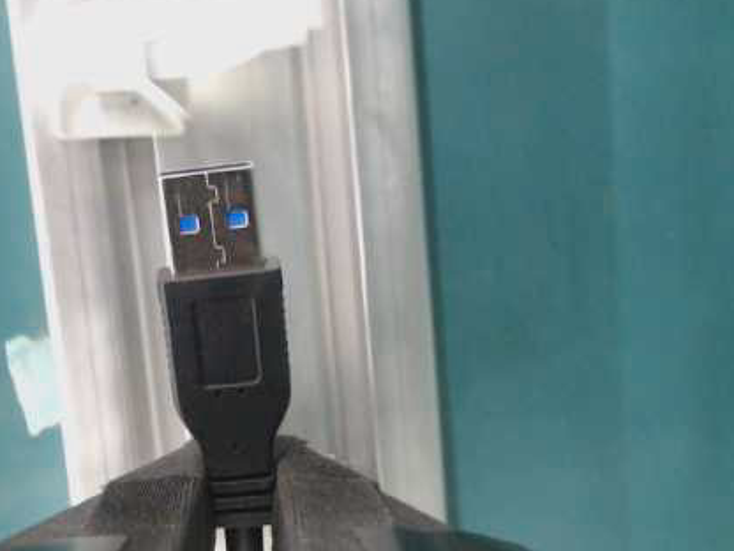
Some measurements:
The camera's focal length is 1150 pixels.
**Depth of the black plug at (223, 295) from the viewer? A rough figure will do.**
The black plug at (223, 295) sits 0.14 m from the camera.

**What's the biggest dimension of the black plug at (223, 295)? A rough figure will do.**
End to end, the black plug at (223, 295) spans about 0.05 m.

